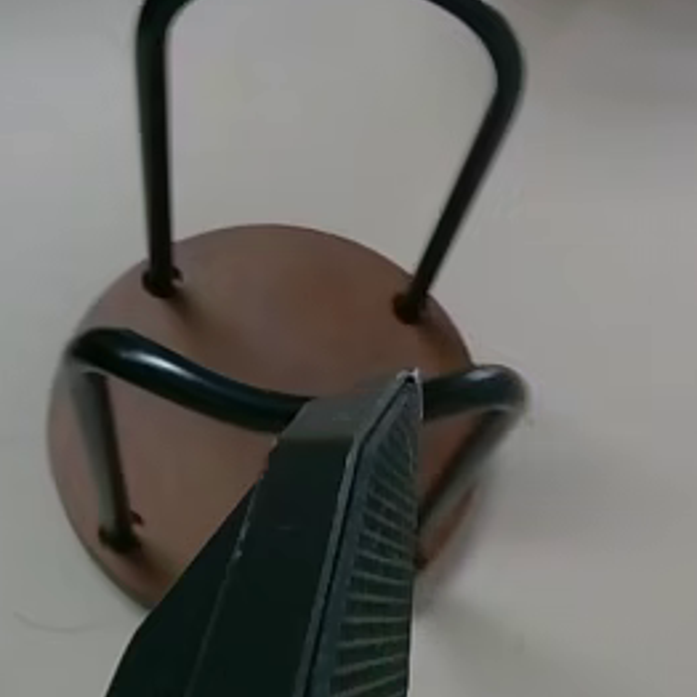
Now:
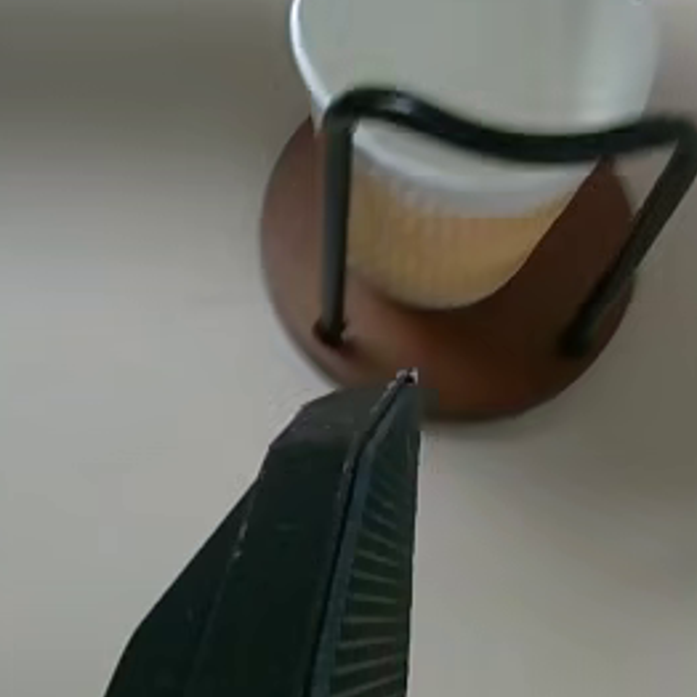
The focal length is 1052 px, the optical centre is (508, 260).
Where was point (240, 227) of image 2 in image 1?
[38, 392]
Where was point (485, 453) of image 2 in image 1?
hidden
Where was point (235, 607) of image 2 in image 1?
on the gripper
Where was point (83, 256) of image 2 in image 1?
out of view
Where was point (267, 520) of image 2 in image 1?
on the gripper
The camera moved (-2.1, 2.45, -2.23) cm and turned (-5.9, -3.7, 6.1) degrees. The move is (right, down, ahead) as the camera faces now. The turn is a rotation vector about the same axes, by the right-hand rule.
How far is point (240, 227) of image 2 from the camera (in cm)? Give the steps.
Match in image 1: (38, 392)
Lens distortion: small
With the camera's turn undone = (38, 392) rotated by (5.9, 3.7, -6.1) degrees = (132, 325)
Shift in x = 132 - 240 = -108 px
Pixels from centre = 132 - 508 = -376 px
Depth = (focal length · move right - pixels from centre · move ahead) / shift = (1052 · (-2.1) - (-376) · (-2.23)) / (-108) = (-2209.2 - 838.48) / (-108) = -3047.68 / (-108) = 28.2 cm
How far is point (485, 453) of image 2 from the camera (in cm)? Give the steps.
Match in image 1: hidden, so can't triangulate
Depth by eye ≈ 27.0 cm
